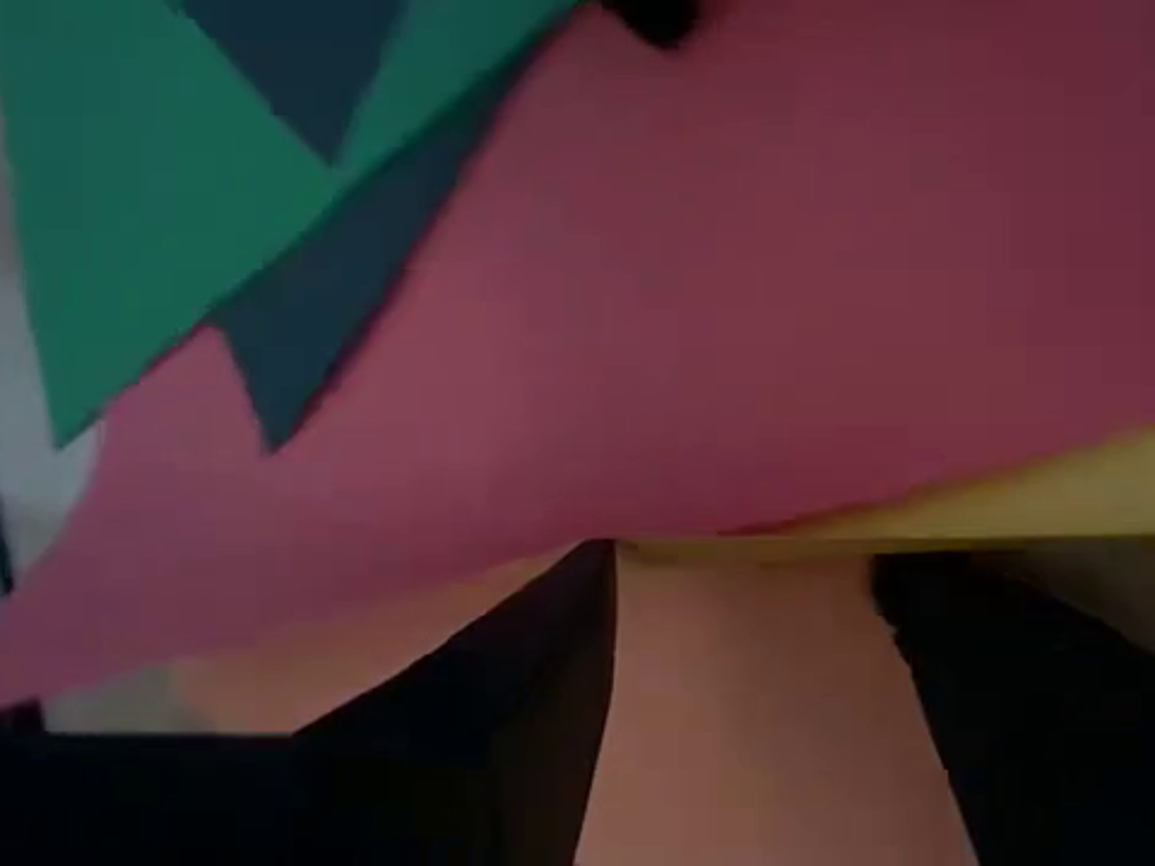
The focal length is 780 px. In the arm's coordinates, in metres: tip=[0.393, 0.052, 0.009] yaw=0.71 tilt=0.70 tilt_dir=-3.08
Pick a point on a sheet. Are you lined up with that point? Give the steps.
Sheet: pixel (819, 273)
Where the gripper would land if it went straight down: (778, 563)
Gap right in the image ≈ 0.007 m
Gap up in the image ≈ 0.042 m
Image right, in the arm's axes = (cos(yaw), sin(yaw)) = (cos(0.71), sin(0.71)) = (0.758, 0.652)
Image up, in the arm's axes = (-sin(yaw), cos(yaw)) = (-0.652, 0.758)
Move = gap right · image right + gap up · image up = 0.007 · (0.758, 0.652) + 0.042 · (-0.652, 0.758) = (-0.022, 0.036) m
Goal = tip + move = (0.393, 0.052) + (-0.022, 0.036) = (0.371, 0.088) m
Length of the move = √((-0.022)² + 0.036²) = 0.042 m
Lined up (within 0.02 m)? 0.042 ≥ 0.02, so no
